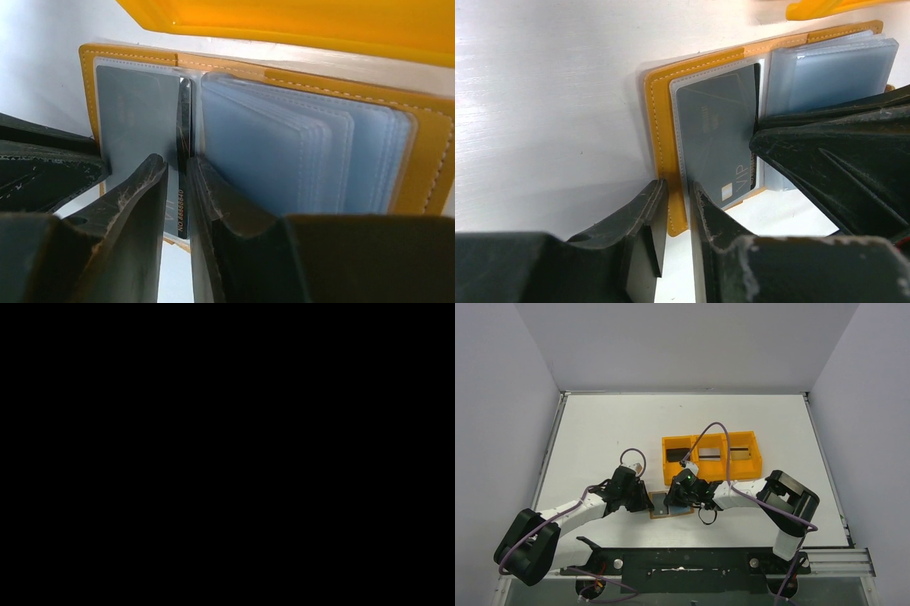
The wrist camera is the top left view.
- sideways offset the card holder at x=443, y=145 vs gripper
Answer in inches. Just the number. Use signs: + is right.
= 3.1
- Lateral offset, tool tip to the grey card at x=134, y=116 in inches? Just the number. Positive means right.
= -0.8
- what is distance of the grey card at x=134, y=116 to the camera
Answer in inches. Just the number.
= 6.3
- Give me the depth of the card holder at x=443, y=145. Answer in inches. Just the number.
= 3.7
